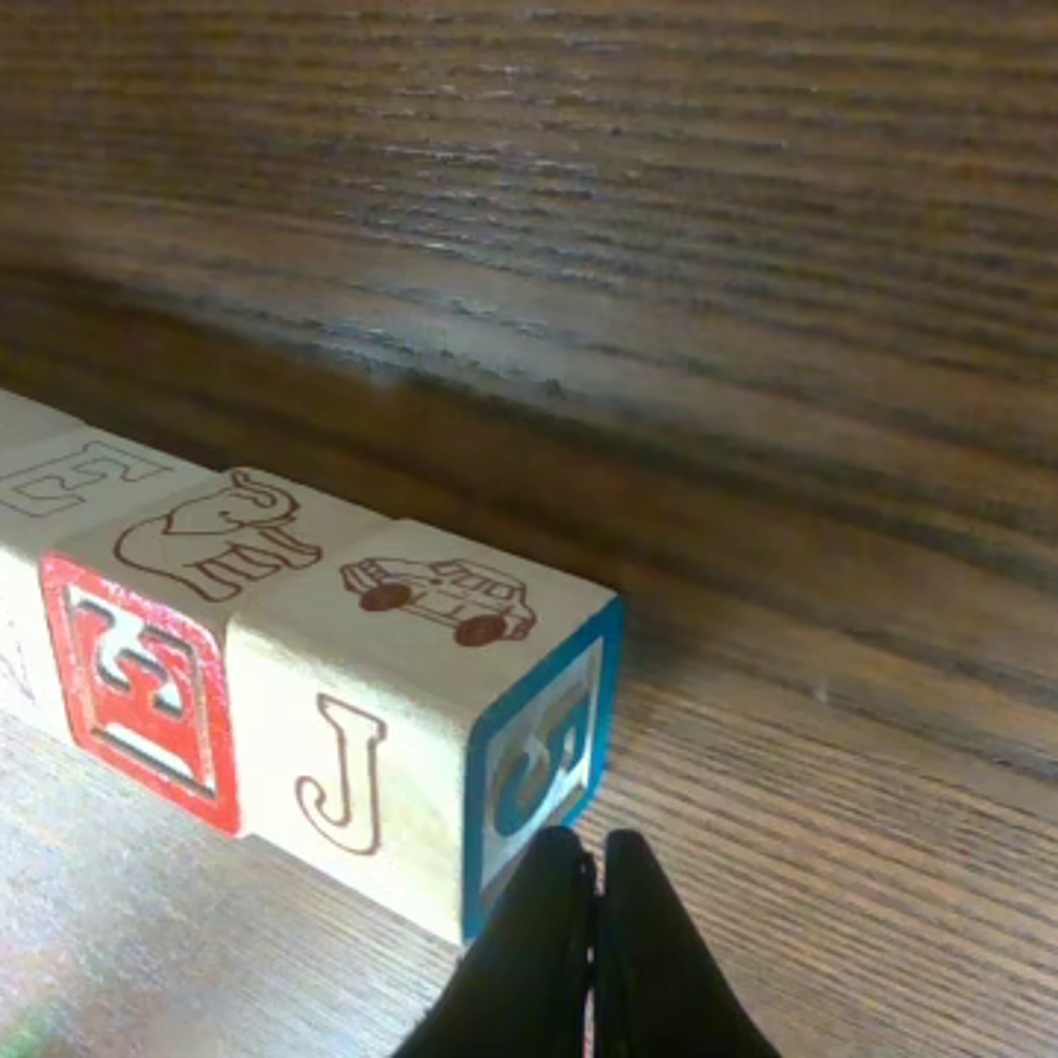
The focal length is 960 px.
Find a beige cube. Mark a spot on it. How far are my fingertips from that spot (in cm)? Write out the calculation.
Where the fingertips would meet: pixel (583, 876), depth ≈ 9.5 cm
Beige cube: pixel (427, 656), depth ≈ 9.3 cm
Forward = object depth − fingertip depth = 9.3 − 9.5 = -0.2 cm
Right of the fingertips ≈ -1.5 cm
Down from the fingertips ≈ -2.2 cm
Total distance = √(forward² + right² + down²) = √((-0.2)² + (-1.5)² + (-2.2)²) = 2.7 cm
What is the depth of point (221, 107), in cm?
11.2
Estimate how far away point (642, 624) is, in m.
0.109
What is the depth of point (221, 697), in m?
0.102
